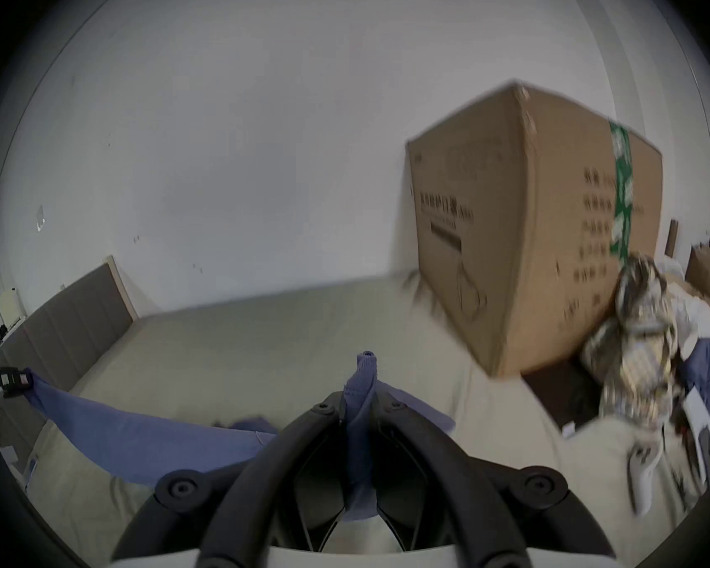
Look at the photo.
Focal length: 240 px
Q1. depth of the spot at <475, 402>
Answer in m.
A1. 0.347 m

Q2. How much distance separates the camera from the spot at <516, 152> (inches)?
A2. 9.1 in

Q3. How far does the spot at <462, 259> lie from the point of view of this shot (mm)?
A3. 489 mm

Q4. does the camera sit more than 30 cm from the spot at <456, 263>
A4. Yep

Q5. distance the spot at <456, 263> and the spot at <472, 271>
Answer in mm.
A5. 84 mm

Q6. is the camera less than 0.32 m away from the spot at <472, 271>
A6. Nope

